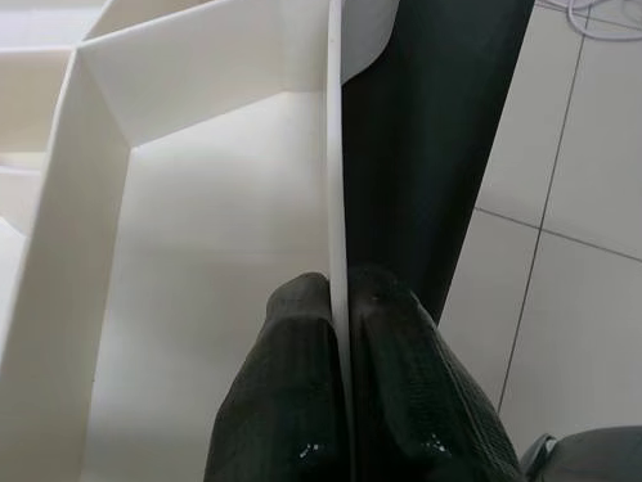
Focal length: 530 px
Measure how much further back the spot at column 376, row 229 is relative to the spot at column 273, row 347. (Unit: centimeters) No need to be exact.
Estimated 7 centimetres.

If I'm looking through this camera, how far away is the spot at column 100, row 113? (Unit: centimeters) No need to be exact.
Somewhere near 15 centimetres.

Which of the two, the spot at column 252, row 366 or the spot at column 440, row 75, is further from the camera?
I'd go with the spot at column 440, row 75.

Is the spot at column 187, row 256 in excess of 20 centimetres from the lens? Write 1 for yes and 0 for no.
0

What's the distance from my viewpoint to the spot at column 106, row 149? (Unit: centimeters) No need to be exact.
Around 15 centimetres.

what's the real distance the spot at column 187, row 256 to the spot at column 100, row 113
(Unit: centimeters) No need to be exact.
Roughly 5 centimetres in a straight line.

